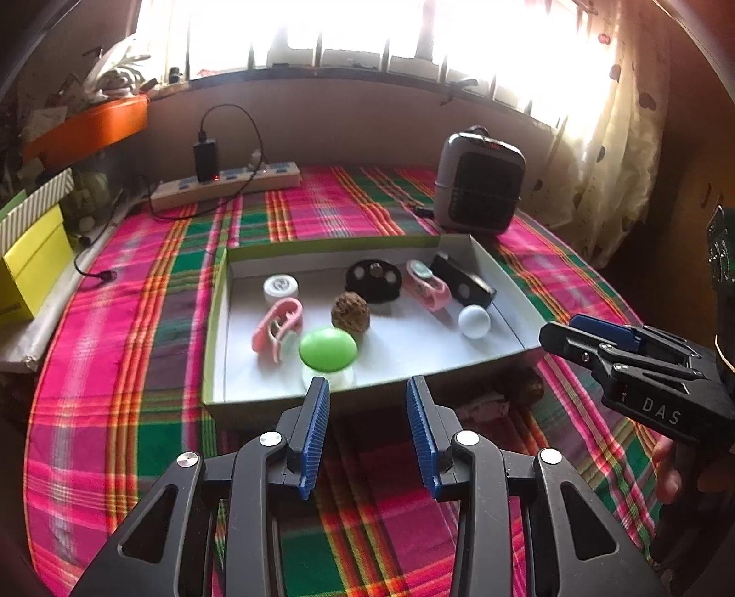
* **depth diff the surface at (x=231, y=336) - the surface at (x=608, y=368) (cm):** 9.5
* **the surface at (x=324, y=318) to the surface at (x=231, y=336) dist (cm):** 7.4
* **spatial distance the surface at (x=383, y=426) to the surface at (x=608, y=368) (cm):** 13.3
* **the surface at (x=324, y=318) z-depth (cm):** 21.9
* **distance from the surface at (x=240, y=367) to the surface at (x=218, y=348) (cm):** 2.1
